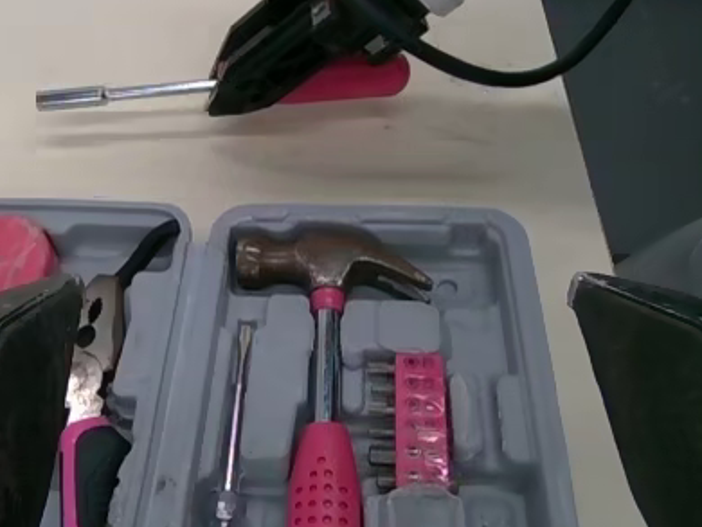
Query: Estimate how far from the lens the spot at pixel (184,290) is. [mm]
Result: 259
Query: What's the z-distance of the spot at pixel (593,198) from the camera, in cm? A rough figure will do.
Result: 31
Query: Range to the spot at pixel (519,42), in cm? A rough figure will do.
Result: 37
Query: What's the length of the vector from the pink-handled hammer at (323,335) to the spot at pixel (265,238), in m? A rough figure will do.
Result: 0.05
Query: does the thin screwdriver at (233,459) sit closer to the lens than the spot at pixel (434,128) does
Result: yep
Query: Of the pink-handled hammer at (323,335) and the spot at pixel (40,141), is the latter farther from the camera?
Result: yep
